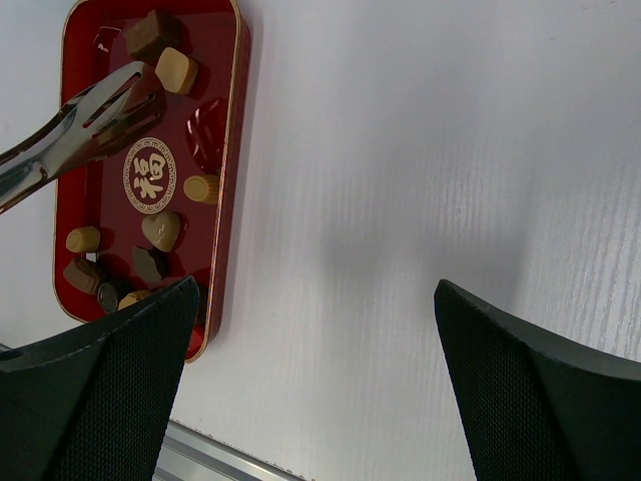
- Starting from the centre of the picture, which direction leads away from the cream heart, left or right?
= right
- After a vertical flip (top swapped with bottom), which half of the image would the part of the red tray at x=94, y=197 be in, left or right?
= left
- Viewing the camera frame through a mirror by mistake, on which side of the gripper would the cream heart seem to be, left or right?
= right
